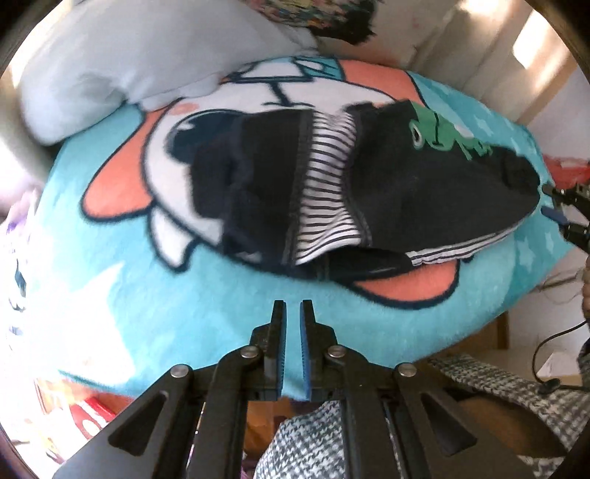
Check whether the camera can see a turquoise cartoon blanket. Answer: Yes
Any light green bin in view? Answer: No
At which pixel can you see the dark pants, and how far away, in mm? Answer: (369, 184), 160 mm
Depth estimate for point (141, 346), please. Answer: About 140 mm
From the camera's point of view, which is nearer: point (450, 100) or point (158, 146)? Answer: Point (158, 146)
